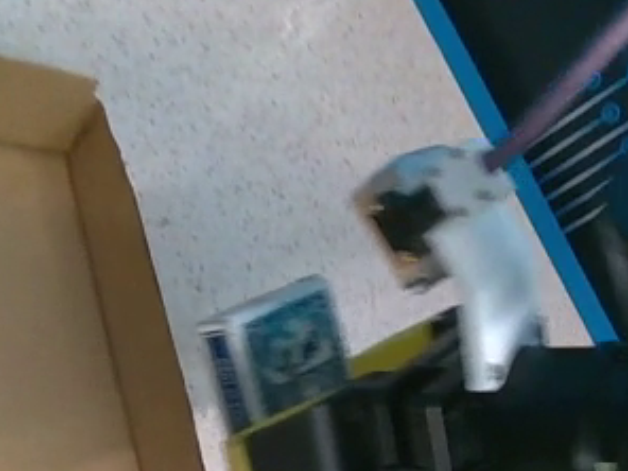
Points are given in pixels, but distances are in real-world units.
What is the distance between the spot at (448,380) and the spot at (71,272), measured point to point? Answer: 0.250 m
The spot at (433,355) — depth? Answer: 0.264 m
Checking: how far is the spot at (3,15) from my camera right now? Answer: 0.494 m
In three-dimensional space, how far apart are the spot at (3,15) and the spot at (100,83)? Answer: 0.063 m
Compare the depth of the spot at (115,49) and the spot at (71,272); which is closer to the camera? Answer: The spot at (71,272)
